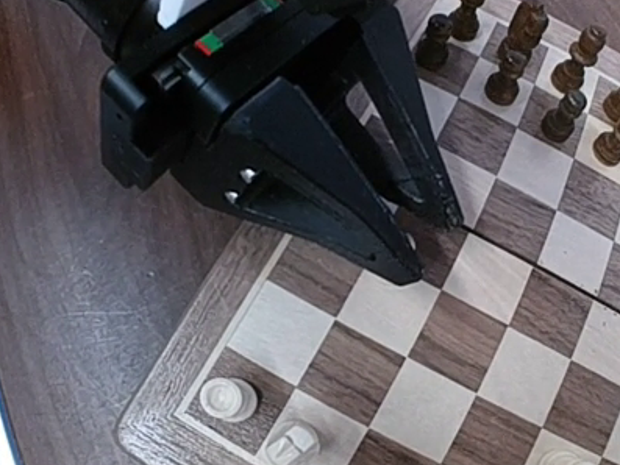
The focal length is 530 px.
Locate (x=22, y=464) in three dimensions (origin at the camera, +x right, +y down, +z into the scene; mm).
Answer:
(-130, 105, 200)

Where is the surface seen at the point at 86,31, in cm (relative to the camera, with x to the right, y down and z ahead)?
(-13.5, -12.0, 28.4)

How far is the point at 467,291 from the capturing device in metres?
0.201

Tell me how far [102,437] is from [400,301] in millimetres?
139

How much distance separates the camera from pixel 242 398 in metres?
0.181

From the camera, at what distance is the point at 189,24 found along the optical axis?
129mm

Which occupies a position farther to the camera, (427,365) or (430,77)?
(430,77)

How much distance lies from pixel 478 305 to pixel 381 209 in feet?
0.238

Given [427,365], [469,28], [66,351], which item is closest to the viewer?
[427,365]

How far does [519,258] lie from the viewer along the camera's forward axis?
0.674 feet

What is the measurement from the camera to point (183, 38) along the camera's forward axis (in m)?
0.127

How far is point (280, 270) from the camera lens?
205 mm

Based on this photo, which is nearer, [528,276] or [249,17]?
[249,17]

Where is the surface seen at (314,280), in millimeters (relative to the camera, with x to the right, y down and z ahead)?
(2, 18, 204)

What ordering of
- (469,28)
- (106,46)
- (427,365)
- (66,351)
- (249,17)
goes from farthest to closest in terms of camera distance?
(469,28)
(66,351)
(427,365)
(106,46)
(249,17)

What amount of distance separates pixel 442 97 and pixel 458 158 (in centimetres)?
3.2

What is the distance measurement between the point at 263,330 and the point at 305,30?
11.0 centimetres

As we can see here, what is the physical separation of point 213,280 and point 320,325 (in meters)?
0.045

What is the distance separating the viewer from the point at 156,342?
220 mm

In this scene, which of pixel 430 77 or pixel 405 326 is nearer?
pixel 405 326

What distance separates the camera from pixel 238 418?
183 mm

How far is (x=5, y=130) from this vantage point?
261 millimetres

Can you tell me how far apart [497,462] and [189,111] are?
162 mm
